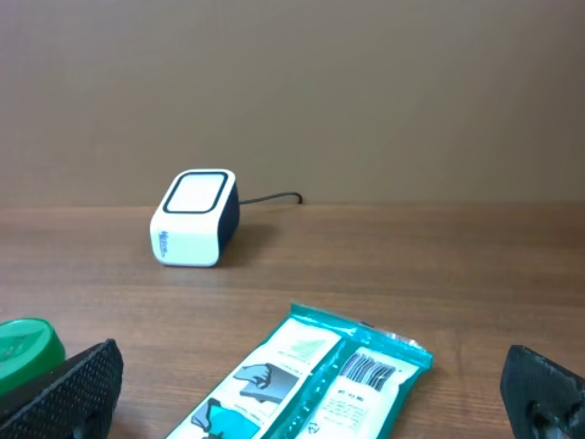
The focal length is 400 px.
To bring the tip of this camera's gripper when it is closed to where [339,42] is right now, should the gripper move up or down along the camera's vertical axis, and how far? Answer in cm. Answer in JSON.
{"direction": "up", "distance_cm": 27.4}

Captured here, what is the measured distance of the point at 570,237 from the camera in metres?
0.479

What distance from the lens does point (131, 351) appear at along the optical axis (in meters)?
0.371

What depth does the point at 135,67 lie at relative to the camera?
1.959ft

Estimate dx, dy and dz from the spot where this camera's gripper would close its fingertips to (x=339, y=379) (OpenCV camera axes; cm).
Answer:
(3.1, 8.5, 19.7)

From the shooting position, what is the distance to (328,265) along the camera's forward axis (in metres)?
0.473

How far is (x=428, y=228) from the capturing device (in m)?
0.533

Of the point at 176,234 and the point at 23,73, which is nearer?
the point at 176,234

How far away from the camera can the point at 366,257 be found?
479 millimetres

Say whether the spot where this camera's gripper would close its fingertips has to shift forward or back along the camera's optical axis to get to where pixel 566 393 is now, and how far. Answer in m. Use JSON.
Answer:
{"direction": "back", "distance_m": 0.025}

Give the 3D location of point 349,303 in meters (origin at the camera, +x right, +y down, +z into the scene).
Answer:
(0.059, 0.085, 0.403)

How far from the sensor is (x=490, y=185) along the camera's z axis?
58.0 cm

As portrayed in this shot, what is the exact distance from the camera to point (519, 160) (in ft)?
1.822

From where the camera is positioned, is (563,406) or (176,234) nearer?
(563,406)

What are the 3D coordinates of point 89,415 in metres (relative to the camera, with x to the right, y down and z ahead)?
(-0.043, 0.041, 0.085)

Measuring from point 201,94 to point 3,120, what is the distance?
1.175 ft

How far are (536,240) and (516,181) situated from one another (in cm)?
12.7

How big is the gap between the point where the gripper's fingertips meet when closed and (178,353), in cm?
30.3

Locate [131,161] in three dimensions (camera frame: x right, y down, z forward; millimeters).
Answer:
(-268, -97, 672)

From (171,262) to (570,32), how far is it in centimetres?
57.8

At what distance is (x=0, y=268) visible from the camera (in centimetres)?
54.5

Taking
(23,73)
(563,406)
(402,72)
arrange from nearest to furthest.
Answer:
(563,406) < (402,72) < (23,73)

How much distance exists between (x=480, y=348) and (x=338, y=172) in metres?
0.351

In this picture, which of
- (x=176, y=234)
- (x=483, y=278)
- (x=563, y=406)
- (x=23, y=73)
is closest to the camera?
(x=563, y=406)

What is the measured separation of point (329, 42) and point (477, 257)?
34.0cm

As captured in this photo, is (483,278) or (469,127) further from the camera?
(469,127)

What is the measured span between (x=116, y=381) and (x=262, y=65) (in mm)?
532
